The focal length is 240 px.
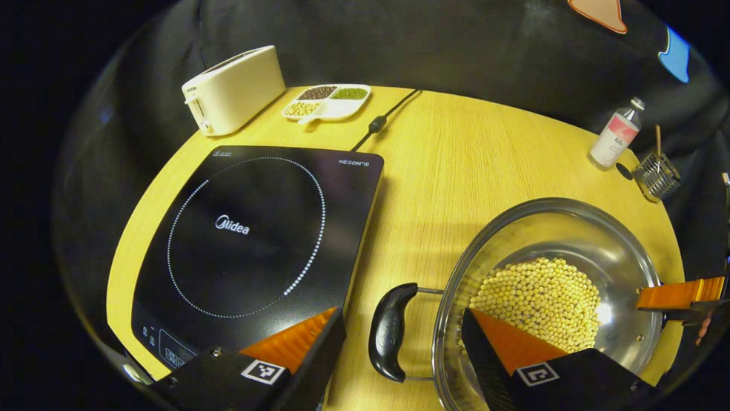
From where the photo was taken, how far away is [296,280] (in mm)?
168

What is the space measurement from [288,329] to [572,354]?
0.14 m

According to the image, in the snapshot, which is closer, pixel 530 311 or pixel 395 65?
pixel 530 311

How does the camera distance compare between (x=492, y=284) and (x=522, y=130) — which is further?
(x=522, y=130)

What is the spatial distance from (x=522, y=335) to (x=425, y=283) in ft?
0.38

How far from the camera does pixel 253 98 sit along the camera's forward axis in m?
0.39

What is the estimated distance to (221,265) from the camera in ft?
0.58

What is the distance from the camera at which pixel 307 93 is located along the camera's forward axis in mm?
425

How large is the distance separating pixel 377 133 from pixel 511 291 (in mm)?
294

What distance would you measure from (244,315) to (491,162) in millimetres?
344

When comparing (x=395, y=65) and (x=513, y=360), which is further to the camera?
(x=395, y=65)

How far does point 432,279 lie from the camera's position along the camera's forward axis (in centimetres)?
19.9

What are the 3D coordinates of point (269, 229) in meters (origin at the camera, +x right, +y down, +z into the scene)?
(-0.086, 0.023, 0.197)

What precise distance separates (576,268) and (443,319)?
0.582 feet

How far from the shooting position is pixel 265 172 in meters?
0.24

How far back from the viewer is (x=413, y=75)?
16.06 inches

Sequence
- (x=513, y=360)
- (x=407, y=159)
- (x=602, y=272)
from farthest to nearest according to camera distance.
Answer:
(x=407, y=159) > (x=602, y=272) > (x=513, y=360)

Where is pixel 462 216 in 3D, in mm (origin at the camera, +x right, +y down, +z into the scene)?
(104, 13, 238)

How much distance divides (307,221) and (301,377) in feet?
0.48

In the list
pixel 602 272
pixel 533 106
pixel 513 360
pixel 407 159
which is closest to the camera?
pixel 513 360

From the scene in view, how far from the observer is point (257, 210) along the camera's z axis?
0.692 feet

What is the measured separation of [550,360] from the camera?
2.10 inches

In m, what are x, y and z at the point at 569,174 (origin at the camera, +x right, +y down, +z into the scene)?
(0.312, -0.062, 0.263)
